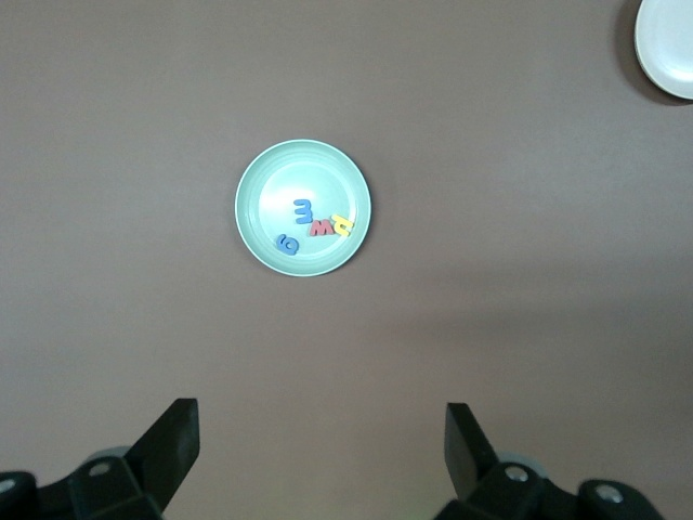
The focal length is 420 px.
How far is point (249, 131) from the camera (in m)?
0.629
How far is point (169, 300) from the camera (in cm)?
65.7
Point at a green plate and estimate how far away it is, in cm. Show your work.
Position in the image: (301, 195)
Edge pixels: (235, 208), (370, 208)
Size in pixels = 370 - 235 = 135 px
Real size: about 19.9 cm
Distance from the camera = focal length * real size / size in pixels = 420 * 19.9 / 135 = 61.9 cm
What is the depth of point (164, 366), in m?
0.668
